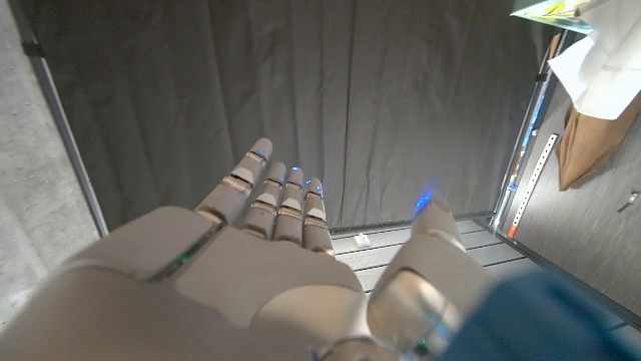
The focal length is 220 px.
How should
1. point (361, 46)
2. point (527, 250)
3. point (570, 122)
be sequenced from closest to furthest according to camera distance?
point (361, 46) < point (570, 122) < point (527, 250)

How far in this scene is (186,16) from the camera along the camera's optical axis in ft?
1.785

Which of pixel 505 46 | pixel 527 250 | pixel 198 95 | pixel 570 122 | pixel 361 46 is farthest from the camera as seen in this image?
pixel 527 250

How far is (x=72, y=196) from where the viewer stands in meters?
0.600

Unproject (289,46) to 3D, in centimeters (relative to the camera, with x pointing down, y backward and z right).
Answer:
(-36.2, -61.9, -9.4)

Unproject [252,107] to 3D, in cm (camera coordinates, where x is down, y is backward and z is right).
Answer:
(-21.6, -64.9, -20.6)

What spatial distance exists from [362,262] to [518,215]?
1.431 m

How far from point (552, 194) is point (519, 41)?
145.6 cm

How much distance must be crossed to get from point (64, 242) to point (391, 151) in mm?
977

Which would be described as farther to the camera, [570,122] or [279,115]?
[570,122]

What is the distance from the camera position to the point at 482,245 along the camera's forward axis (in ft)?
6.471

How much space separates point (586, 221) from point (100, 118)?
8.342 ft

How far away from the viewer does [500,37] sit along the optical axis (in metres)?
0.768

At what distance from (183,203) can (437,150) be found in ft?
2.959

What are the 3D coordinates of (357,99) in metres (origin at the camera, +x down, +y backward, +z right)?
(-0.263, -0.718, 0.105)

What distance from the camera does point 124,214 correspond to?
26.13 inches

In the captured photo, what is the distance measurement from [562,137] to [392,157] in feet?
5.210

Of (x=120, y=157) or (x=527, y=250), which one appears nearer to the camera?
(x=120, y=157)

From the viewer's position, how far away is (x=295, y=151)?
28.61 inches

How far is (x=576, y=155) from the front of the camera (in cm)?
148.8

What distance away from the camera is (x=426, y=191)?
915 millimetres

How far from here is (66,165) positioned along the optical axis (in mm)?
583

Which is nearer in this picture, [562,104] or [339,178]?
[339,178]
